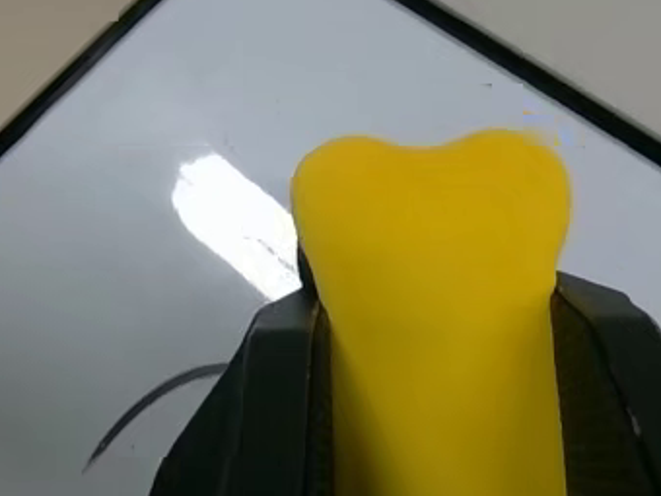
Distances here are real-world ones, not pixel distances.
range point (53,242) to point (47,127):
0.025 m.
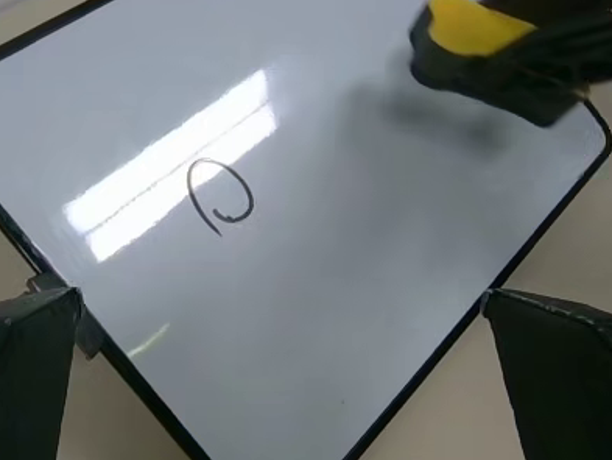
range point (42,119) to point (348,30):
0.144 m.
